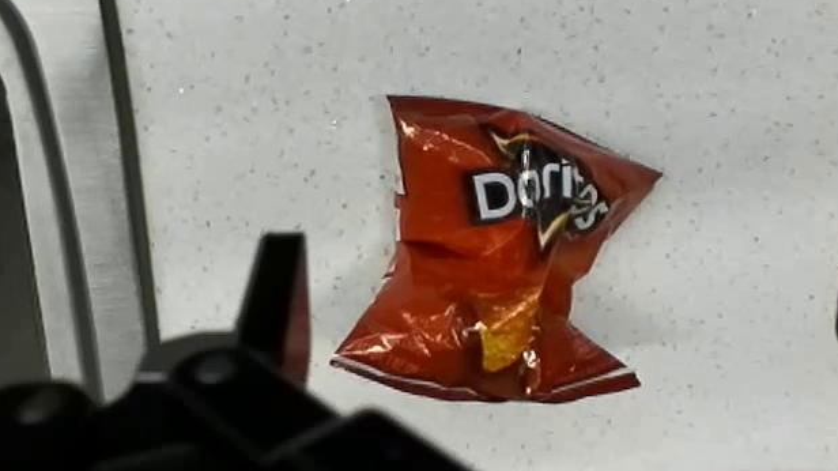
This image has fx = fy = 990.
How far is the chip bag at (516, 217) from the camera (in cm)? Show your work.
Physical size ~ 11.9 cm
Edges: (480, 400), (537, 117)
Size in the image = sqrt((537 - 480)**2 + (400 - 117)**2) = 289 px
Depth = focal length * physical size / size in the image = 990 * 11.9 / 289 = 40.8 cm
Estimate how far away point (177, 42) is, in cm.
40.8
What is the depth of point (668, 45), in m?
0.442
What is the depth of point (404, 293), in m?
0.406
